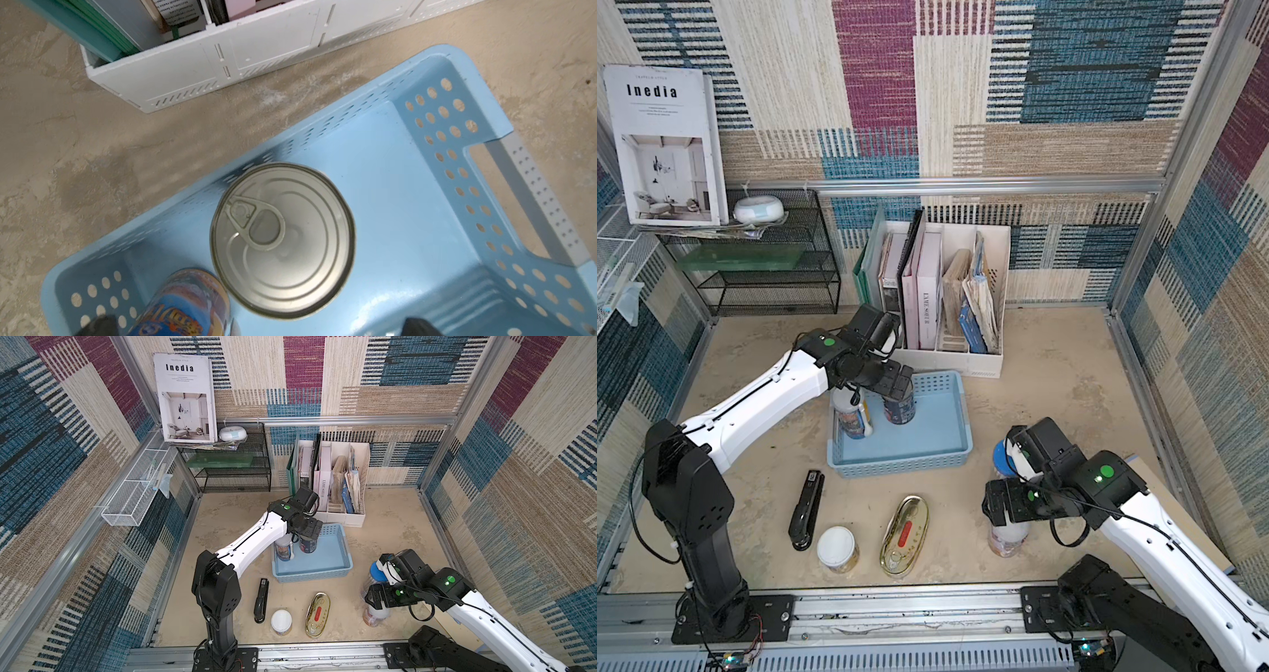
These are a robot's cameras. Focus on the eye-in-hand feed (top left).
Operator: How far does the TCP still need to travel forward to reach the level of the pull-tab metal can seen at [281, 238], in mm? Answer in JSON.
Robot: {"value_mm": 55}
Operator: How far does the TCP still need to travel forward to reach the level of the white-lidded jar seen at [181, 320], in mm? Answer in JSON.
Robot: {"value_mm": 52}
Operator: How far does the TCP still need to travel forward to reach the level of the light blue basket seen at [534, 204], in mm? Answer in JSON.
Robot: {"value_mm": 84}
